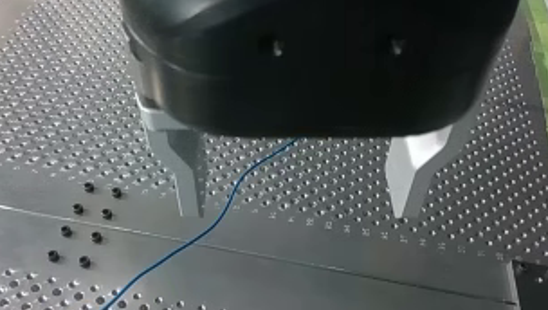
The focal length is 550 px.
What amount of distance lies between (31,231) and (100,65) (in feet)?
0.91

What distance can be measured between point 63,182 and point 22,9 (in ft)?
1.17

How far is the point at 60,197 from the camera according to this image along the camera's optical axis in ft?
1.84

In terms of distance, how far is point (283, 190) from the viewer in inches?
23.87

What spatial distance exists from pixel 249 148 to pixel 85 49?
0.927 feet

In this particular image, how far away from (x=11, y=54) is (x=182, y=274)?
16.20 inches

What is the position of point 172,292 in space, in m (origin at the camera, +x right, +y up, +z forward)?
(-0.094, -0.127, 0.498)

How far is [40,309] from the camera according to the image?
47.1cm

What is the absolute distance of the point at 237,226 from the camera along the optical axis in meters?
0.56

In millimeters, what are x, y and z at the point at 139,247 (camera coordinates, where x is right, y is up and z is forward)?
(-131, -91, 528)

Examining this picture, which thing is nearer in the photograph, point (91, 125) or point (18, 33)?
point (91, 125)

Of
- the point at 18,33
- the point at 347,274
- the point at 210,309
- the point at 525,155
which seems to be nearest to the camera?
the point at 210,309

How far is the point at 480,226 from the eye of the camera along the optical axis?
1.974 ft

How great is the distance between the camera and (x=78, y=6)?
32.39 inches

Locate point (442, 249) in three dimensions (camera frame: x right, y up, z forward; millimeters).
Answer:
(175, -99, 572)

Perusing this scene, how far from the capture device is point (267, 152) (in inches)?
25.45

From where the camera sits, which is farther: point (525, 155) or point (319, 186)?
point (525, 155)

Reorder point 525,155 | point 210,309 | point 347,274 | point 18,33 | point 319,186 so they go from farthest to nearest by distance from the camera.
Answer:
1. point 18,33
2. point 525,155
3. point 319,186
4. point 347,274
5. point 210,309

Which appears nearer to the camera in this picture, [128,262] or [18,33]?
[128,262]

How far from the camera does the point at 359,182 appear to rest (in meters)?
0.63

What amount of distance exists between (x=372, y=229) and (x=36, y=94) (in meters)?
0.43

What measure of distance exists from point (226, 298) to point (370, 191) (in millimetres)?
214

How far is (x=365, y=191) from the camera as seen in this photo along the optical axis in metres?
0.62
